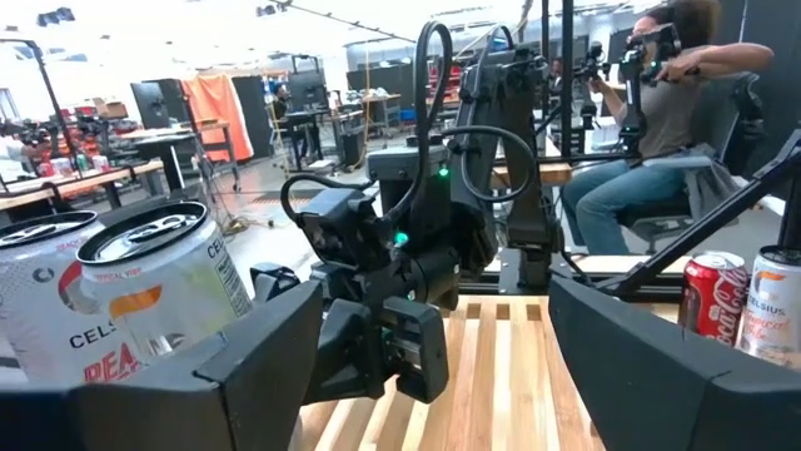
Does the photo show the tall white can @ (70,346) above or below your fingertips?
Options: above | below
below
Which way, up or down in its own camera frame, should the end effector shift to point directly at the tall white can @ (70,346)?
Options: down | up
down
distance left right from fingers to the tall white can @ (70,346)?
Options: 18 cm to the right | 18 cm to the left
18 cm to the left
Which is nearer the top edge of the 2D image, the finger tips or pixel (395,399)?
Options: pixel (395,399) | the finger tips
the finger tips
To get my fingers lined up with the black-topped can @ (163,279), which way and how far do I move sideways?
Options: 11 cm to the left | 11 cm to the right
11 cm to the left
